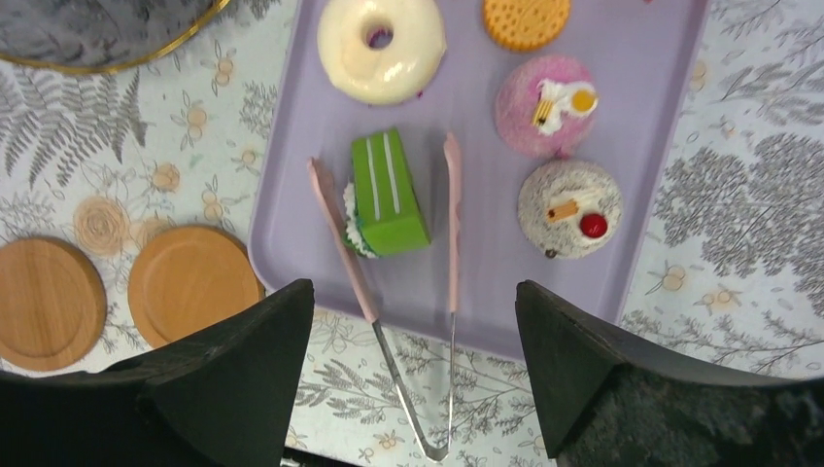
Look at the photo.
To place the lilac tray located at (631, 38) at the round orange-brown disc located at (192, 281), the robot would have to move it horizontally to the left in the image.
the on-screen vertical direction for getting the round orange-brown disc to the lilac tray located at (631, 38) is up
Relative to the gripper's fingertips, the more distant of the white doughnut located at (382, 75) and the green cake is the white doughnut.
